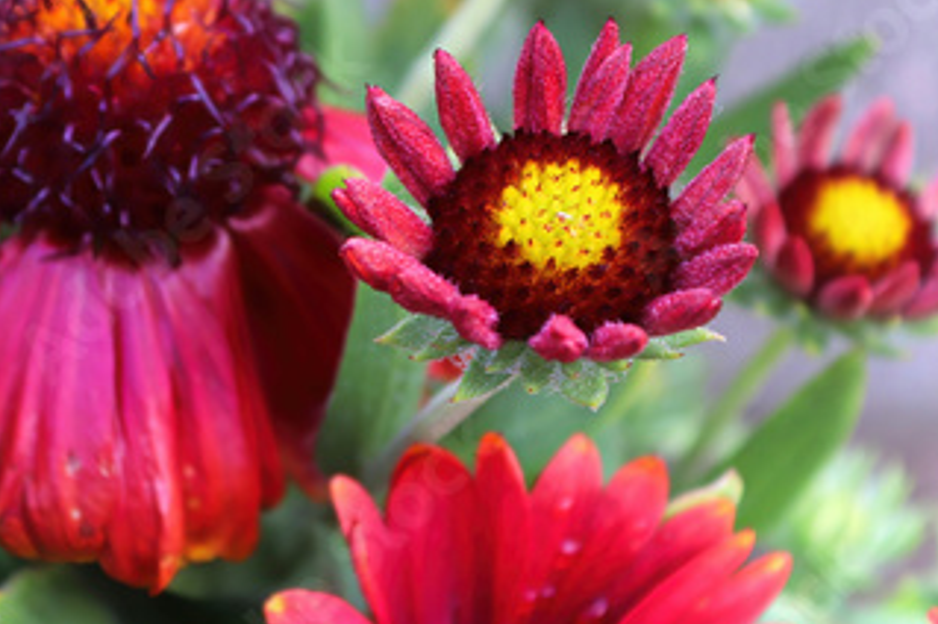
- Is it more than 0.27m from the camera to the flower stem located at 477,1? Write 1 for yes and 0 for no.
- 0
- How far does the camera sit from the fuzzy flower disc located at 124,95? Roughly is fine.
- 0.17m.
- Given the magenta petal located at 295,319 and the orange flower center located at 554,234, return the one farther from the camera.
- The magenta petal.
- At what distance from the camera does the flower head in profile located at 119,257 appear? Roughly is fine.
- 0.17m.
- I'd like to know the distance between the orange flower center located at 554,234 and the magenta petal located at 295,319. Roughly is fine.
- 0.03m.
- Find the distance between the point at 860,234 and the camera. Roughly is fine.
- 0.19m.
